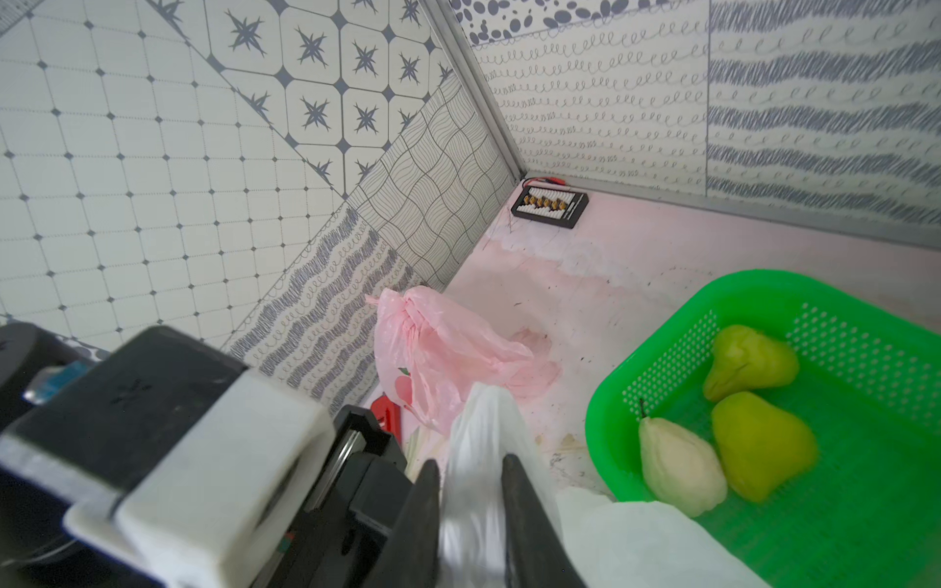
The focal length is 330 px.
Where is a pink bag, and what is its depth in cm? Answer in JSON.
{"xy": [439, 348], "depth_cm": 44.2}
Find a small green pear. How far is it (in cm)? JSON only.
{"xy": [756, 362], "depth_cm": 32.1}
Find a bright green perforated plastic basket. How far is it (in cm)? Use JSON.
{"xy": [848, 527], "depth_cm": 28.6}
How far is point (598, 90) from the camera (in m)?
0.501
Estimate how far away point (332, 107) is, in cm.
50.9
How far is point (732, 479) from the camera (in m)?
0.314
